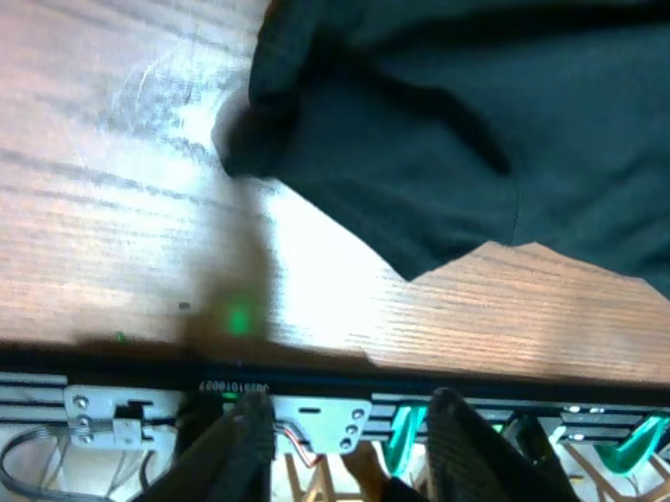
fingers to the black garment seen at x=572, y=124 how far About 8.3 inches.
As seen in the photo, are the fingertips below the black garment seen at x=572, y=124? Yes.
